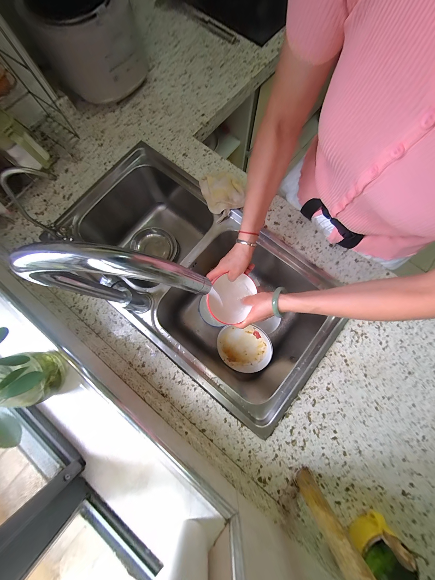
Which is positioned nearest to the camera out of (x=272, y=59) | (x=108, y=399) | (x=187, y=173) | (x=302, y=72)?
(x=302, y=72)

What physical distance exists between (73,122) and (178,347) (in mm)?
742

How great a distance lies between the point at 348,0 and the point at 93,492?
681 mm

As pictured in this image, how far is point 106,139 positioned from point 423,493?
3.818ft

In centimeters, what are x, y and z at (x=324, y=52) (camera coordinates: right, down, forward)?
(11.9, -26.6, 22.2)

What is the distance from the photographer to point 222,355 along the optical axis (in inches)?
25.54

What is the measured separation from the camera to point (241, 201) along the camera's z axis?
0.522m

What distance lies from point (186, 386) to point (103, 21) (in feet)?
2.882

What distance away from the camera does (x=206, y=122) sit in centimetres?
61.4

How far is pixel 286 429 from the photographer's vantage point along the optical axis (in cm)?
43.6

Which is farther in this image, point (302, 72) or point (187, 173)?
point (187, 173)

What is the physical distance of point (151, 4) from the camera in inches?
28.02

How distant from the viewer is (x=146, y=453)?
1.107 feet

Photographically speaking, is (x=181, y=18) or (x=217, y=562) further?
(x=181, y=18)

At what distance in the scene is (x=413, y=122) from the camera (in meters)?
0.181

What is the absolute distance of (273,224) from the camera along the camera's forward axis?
0.533m

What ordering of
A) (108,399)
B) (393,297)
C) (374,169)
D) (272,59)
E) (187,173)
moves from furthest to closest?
(272,59) > (187,173) > (108,399) > (393,297) > (374,169)

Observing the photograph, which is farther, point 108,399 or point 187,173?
point 187,173

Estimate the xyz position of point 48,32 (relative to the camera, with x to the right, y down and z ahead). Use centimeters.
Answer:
(-39.0, -59.5, 45.9)

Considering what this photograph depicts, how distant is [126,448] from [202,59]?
1.084m

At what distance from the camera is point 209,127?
2.066 ft

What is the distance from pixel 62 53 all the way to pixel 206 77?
1.286ft

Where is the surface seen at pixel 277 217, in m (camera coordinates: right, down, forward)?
(0.162, -0.196, 0.539)
